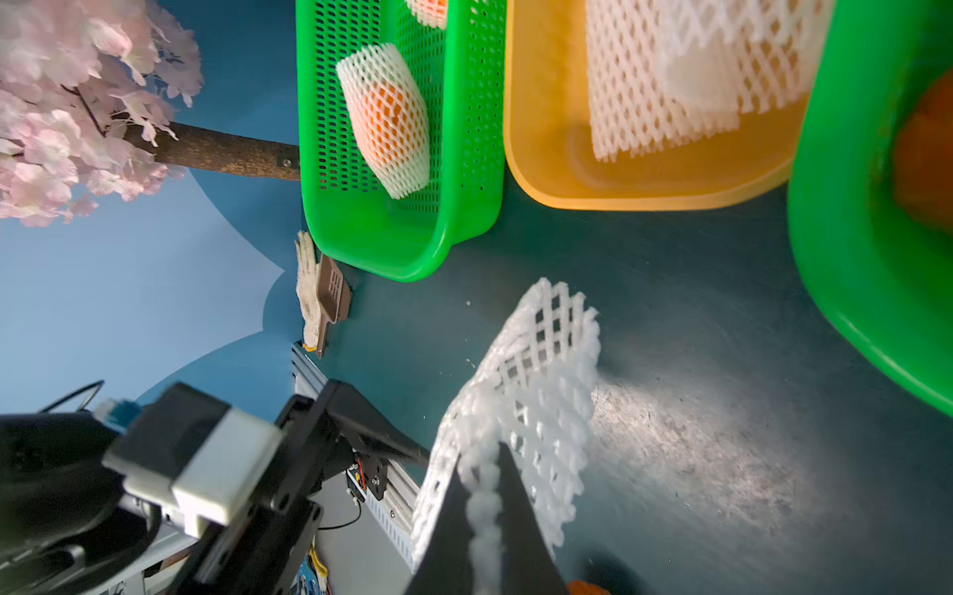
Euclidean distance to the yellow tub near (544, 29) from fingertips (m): 0.25
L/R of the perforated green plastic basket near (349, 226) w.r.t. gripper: left
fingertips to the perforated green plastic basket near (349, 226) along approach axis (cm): 32
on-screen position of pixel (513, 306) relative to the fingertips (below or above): above
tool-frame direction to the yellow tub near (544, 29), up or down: up
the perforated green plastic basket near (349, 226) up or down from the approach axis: down
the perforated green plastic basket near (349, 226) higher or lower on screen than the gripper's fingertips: higher
